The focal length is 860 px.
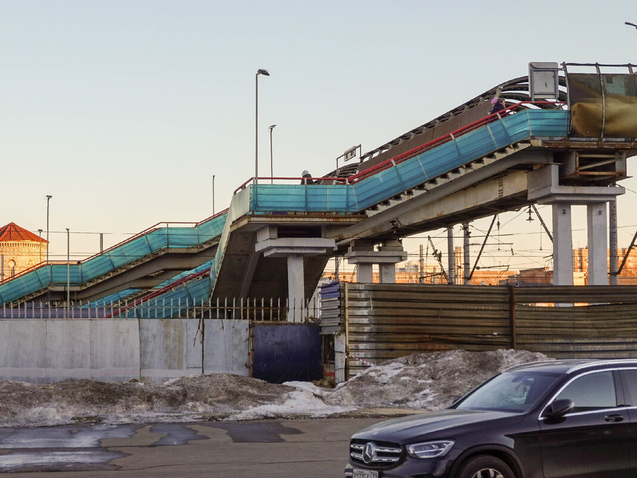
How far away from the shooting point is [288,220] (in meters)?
31.0

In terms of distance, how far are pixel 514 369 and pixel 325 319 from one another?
46.5 ft

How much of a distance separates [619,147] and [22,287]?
2818cm

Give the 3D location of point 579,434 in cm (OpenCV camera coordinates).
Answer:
(246, 184, 813)

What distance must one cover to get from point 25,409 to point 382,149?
31.7 metres

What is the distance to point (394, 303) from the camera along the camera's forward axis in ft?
72.0

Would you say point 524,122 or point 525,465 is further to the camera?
point 524,122

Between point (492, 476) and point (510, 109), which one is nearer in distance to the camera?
point (492, 476)

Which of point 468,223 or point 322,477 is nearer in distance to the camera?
point 322,477

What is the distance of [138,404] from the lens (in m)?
18.4

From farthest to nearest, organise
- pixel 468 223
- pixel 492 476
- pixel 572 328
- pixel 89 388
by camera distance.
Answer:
1. pixel 468 223
2. pixel 572 328
3. pixel 89 388
4. pixel 492 476

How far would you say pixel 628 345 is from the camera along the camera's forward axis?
75.7 ft

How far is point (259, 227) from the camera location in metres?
32.2

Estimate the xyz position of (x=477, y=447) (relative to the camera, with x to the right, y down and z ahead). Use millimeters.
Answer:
(1426, 1869, 7718)

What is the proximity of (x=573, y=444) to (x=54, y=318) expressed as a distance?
18829 millimetres

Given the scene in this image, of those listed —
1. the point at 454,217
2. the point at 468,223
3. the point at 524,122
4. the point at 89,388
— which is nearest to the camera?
the point at 89,388

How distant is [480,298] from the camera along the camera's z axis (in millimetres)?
22372

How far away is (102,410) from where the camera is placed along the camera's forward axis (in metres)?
17.9

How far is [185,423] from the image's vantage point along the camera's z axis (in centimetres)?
1697

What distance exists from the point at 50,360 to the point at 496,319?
40.3ft

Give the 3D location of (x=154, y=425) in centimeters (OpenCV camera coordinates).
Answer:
(-316, 360, 1650)

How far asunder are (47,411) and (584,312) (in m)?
13.9

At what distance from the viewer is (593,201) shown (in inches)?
1195
